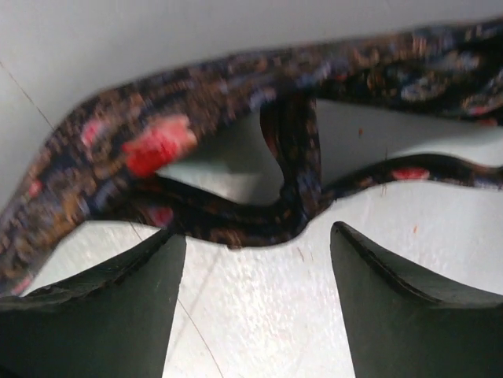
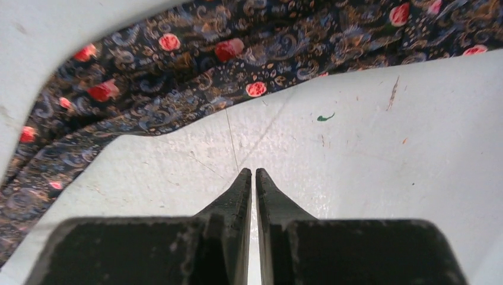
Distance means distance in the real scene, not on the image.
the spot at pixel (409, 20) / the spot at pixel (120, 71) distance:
6.8 inches
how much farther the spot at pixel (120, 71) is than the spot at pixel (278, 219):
3.5 inches
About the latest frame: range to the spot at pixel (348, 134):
7.3 inches
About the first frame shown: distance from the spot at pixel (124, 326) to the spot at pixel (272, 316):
4.8 inches
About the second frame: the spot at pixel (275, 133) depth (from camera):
7.4 inches
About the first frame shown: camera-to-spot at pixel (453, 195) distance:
6.3 inches
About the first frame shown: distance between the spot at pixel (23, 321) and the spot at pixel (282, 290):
5.7 inches
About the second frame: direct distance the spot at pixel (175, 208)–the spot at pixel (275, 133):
4.7 inches
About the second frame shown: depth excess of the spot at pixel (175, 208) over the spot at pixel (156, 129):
2.4 inches
